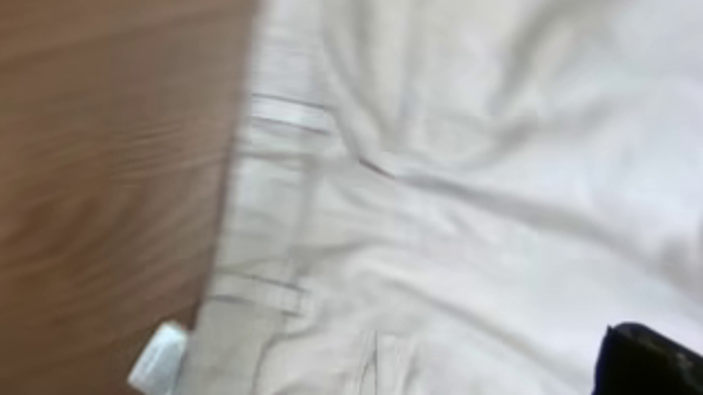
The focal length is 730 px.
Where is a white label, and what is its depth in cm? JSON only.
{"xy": [159, 360], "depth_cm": 40.0}
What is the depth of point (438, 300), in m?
0.412
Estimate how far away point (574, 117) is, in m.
0.432
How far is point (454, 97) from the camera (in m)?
0.431
